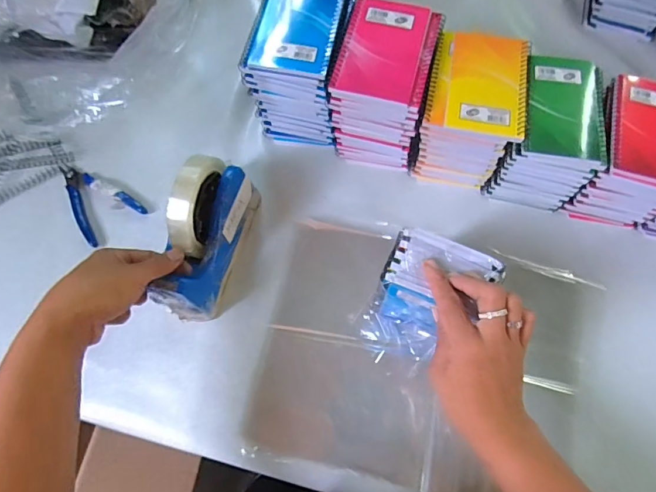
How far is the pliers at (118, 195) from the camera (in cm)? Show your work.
Edges: (60, 167), (147, 213)
True span across the view: about 11.8 cm
Span in the image = sqrt((147 - 60)^2 + (213 - 167)^2) = 98 px
Focal length: about 420 px
Depth = focal length * true span / span in the image = 420 * 11.8 / 98 = 50.6 cm
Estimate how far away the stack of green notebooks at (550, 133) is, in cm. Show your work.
Edges: (585, 60), (532, 207)
True span across the view: about 18.4 cm
Span in the image = sqrt((585 - 532)^2 + (207 - 60)^2) = 156 px
Depth = focal length * true span / span in the image = 420 * 18.4 / 156 = 49.5 cm
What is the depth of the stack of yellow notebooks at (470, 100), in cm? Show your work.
Edges: (492, 34), (460, 186)
True span across the view: about 18.3 cm
Span in the image = sqrt((492 - 460)^2 + (186 - 34)^2) = 155 px
Depth = focal length * true span / span in the image = 420 * 18.3 / 155 = 49.6 cm
